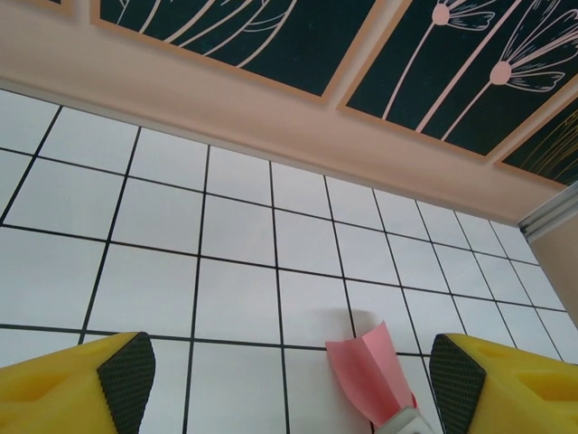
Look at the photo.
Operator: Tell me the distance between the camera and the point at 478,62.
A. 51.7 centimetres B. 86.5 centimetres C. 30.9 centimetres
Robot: A.
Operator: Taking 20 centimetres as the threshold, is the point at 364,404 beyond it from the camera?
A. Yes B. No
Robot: A.
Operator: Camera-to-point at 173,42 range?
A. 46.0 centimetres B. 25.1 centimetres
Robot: A.
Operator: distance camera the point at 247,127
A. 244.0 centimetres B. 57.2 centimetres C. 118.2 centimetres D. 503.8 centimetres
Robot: B.
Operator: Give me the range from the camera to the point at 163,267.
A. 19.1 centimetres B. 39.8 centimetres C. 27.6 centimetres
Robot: B.
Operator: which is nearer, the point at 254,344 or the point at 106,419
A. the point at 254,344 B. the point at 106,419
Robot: B.
